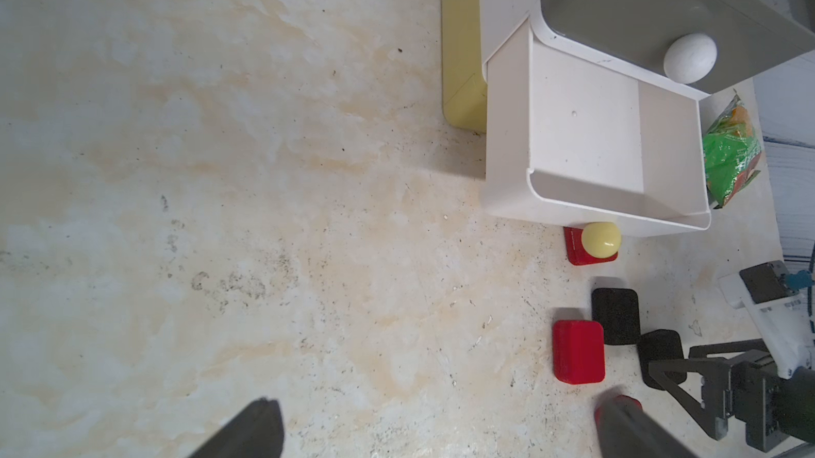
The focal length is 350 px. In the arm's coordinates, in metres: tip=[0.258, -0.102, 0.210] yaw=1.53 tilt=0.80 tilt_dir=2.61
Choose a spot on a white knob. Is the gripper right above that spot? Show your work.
White knob: pixel (692, 54)
Going straight down, the gripper lands at: (318, 336)
Offset right in the image ≈ 0.189 m
Offset up in the image ≈ 0.169 m
Image right, in the arm's axes = (cos(yaw), sin(yaw)) = (cos(1.53), sin(1.53)) = (0.041, 0.999)
Image up, in the arm's axes = (-sin(yaw), cos(yaw)) = (-0.999, 0.041)
Move = offset right × image right + offset up × image up = 0.189 × (0.041, 0.999) + 0.169 × (-0.999, 0.041) = (-0.161, 0.196) m
Goal = tip + move = (0.258, -0.102) + (-0.161, 0.196) = (0.097, 0.094) m
Distance to move = √((-0.161)² + 0.196²) = 0.254 m
Lined up (within 0.02 m)? 0.254 ≥ 0.02, so no
